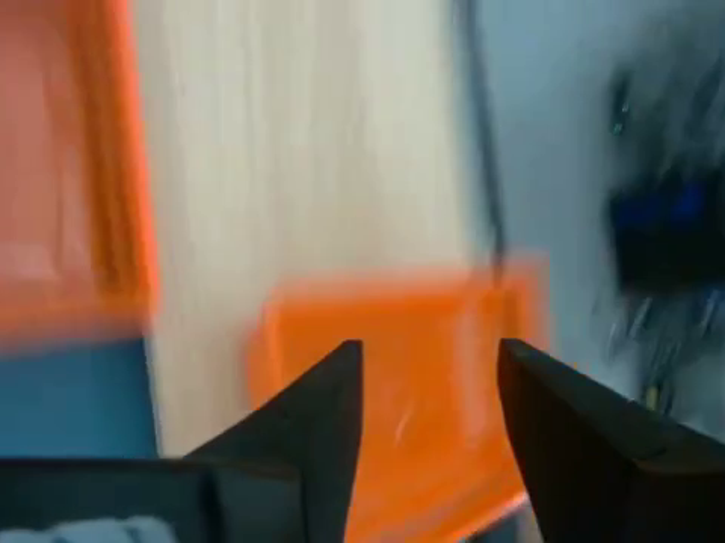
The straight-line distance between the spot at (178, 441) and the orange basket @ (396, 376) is 12.2 centimetres.
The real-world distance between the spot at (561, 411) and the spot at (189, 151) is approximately 20.9 centimetres.
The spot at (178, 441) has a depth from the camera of 21.0 centimetres.
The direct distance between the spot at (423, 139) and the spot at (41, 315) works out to 23.9 centimetres.
